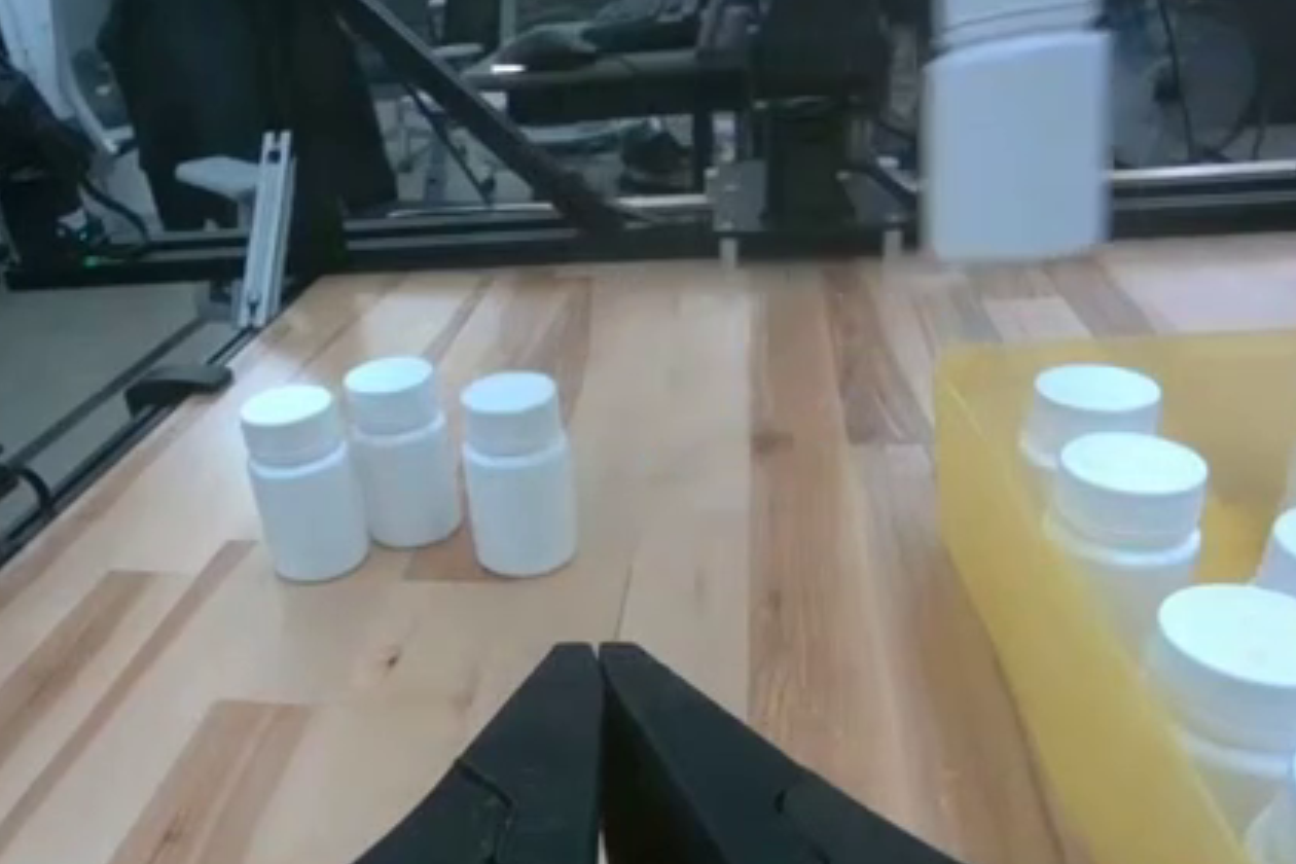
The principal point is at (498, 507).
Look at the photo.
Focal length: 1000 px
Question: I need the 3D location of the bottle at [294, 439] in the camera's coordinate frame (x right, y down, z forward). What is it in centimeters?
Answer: [-7.8, -2.6, 37.0]

